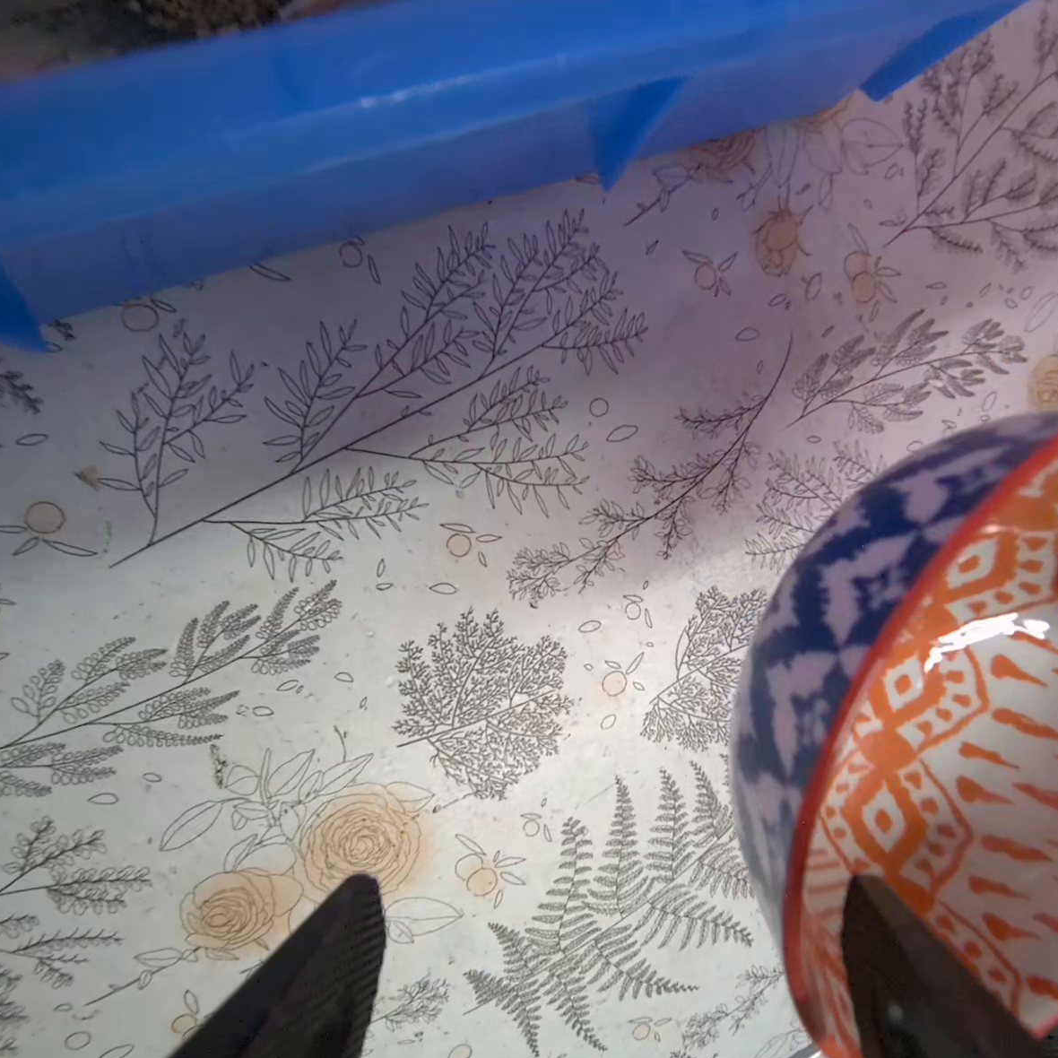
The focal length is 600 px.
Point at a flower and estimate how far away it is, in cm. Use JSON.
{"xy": [238, 906], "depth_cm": 19.4}
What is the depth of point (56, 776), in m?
0.172
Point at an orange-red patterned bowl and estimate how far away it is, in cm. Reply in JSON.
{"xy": [960, 752], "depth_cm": 15.1}
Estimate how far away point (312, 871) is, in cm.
19.9
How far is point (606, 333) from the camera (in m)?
0.197
